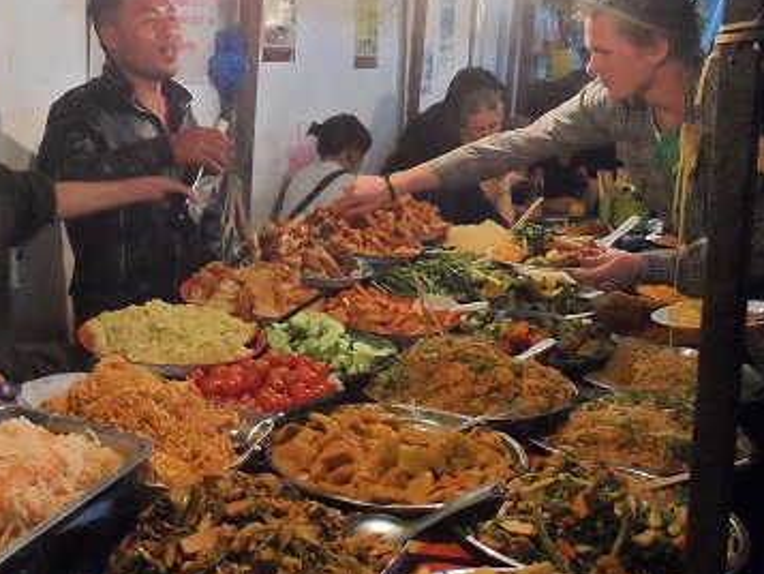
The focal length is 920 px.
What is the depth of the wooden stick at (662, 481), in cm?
261.5
